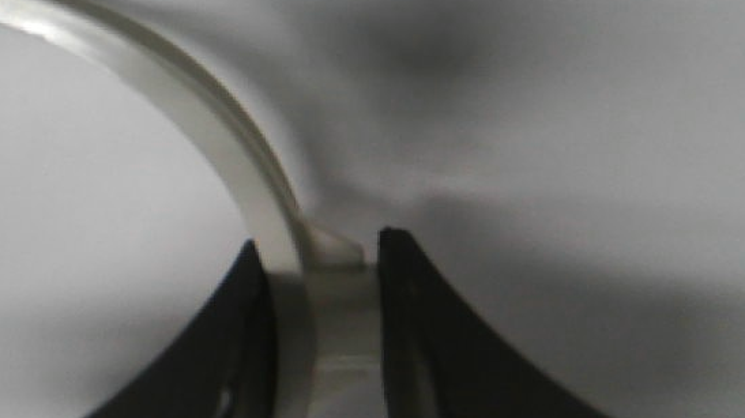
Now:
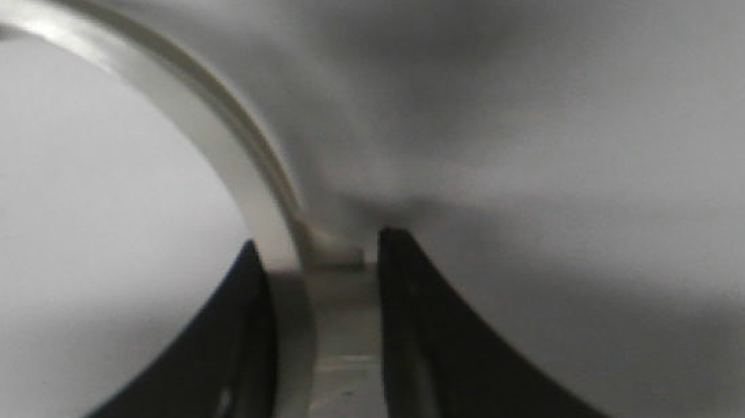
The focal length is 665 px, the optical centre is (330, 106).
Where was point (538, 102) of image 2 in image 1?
[524, 105]
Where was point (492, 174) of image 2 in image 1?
[480, 174]
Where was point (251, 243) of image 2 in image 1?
on the gripper
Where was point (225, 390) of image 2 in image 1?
on the gripper
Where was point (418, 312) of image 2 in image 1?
on the gripper
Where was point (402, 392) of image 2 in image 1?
on the gripper
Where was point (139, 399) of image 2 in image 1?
on the gripper
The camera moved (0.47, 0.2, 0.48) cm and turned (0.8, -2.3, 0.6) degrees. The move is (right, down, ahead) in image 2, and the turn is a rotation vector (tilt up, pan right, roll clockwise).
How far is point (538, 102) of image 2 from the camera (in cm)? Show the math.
Match in image 1: (524, 105)
Lens distortion: small
Corrected for the turn = (524, 105) rotated by (-0.8, 2.3, -0.6) degrees = (553, 112)
Parallax in x = 553 - 538 = 15 px
Pixels from centre = 553 - 330 = 223 px
Depth = (focal length * move right - pixels from centre * move ahead) / parallax = (665 * 0.47 - 223 * 0.48) / 15 = (312.55 - 107.04) / 15 = 205.51 / 15 = 13.7 cm
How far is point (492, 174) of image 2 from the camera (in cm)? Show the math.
Match in image 1: (480, 174)
Lens distortion: small
Corrected for the turn = (480, 174) rotated by (-0.8, 2.3, -0.6) degrees = (509, 182)
Parallax in x = 509 - 492 = 17 px
Pixels from centre = 509 - 330 = 179 px
Depth = (focal length * move right - pixels from centre * move ahead) / parallax = (665 * 0.47 - 179 * 0.48) / 17 = (312.55 - 85.92) / 17 = 226.63 / 17 = 13.3 cm
